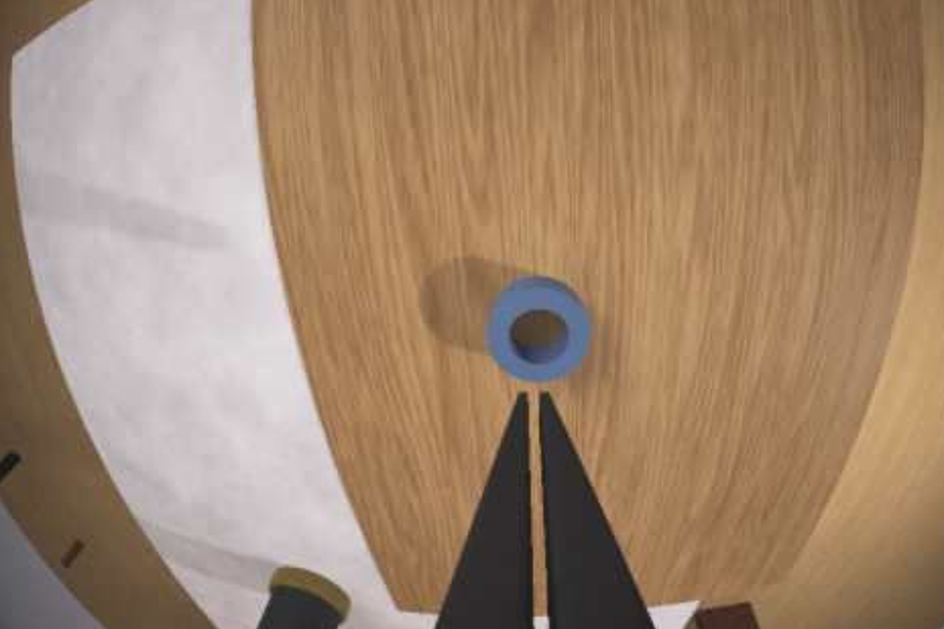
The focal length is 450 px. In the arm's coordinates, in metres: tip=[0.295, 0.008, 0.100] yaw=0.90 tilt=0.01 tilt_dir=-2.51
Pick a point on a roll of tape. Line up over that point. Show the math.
Roll of tape: pixel (546, 357)
Where the gripper would land: (530, 319)
Gap right in the image ~ 0.009 m
Gap up in the image ~ -0.017 m
Image right, in the arm's axes = (cos(yaw), sin(yaw)) = (cos(0.90), sin(0.90)) = (0.622, 0.783)
Image up, in the arm's axes = (-sin(yaw), cos(yaw)) = (-0.783, 0.622)
Move = gap right * image right + gap up * image up = 0.009 * (0.622, 0.783) + (-0.017) * (-0.783, 0.622) = (0.019, -0.004) m
Target = tip + move = (0.295, 0.008) + (0.019, -0.004) = (0.314, 0.004) m
Length of the move = sqrt(0.019**2 + (-0.004)**2) = 0.019 m
Lined up before the move (within 0.02 m)? 0.019 < 0.02, so yes
